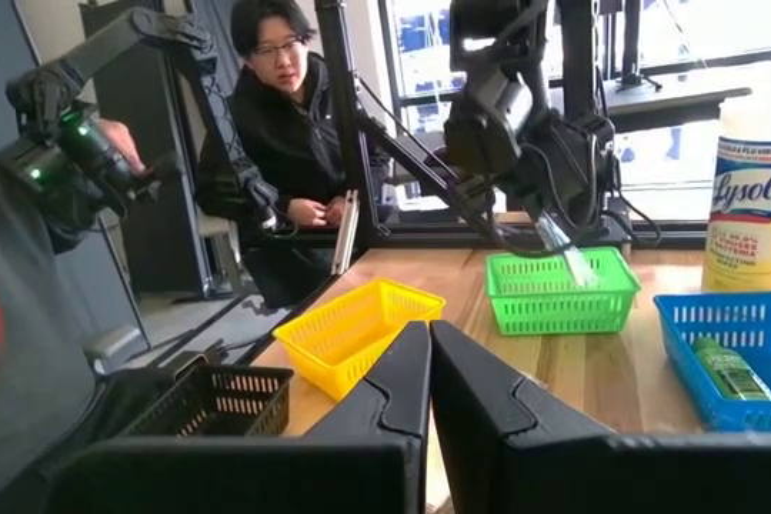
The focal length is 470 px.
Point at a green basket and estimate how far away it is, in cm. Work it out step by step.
Location: (541, 306)
Edge pixels: (487, 295), (638, 288)
Apparent span = sqrt((638 - 487)^2 + (295 - 288)^2) = 151 px
Actual span: about 14.8 cm
Depth = focal length * actual span / apparent span = 470 * 14.8 / 151 = 46.1 cm
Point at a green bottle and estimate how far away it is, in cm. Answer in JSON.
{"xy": [741, 386], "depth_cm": 35.4}
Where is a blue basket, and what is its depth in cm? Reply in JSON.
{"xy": [763, 323], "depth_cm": 41.7}
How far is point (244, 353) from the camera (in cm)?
55.4
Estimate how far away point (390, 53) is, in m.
3.43
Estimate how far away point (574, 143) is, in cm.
45.2
